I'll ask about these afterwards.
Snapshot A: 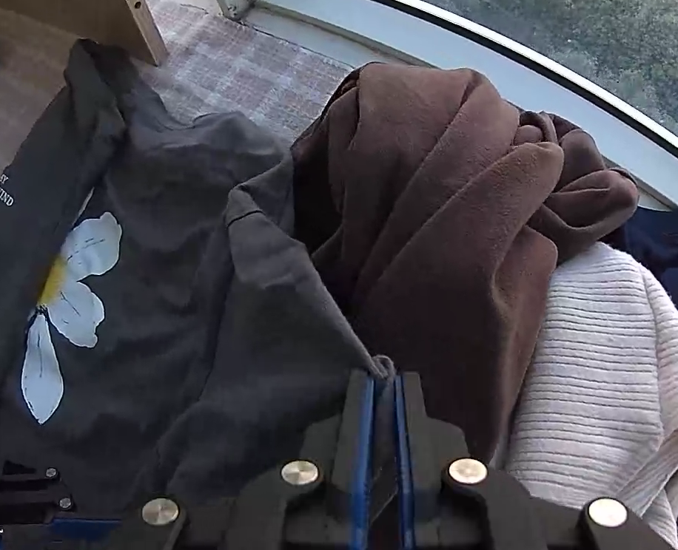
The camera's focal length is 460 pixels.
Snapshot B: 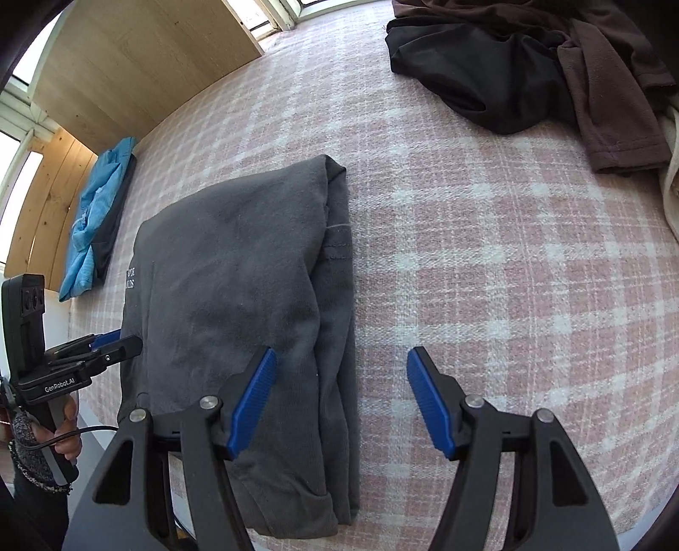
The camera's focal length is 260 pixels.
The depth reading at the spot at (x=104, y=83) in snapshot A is 0.349 meters.
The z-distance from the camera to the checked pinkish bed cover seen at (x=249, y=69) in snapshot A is 0.347 meters.
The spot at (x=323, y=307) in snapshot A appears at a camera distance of 0.151 meters.
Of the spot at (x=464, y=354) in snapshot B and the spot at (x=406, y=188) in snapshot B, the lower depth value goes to the spot at (x=464, y=354) in snapshot B.
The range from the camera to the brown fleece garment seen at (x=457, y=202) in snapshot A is 0.160 meters.
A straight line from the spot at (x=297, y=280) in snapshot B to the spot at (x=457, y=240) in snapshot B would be 0.088 meters long.
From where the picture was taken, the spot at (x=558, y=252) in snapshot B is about 0.108 meters away.
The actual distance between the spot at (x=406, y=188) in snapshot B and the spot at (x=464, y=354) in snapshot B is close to 0.101 meters.
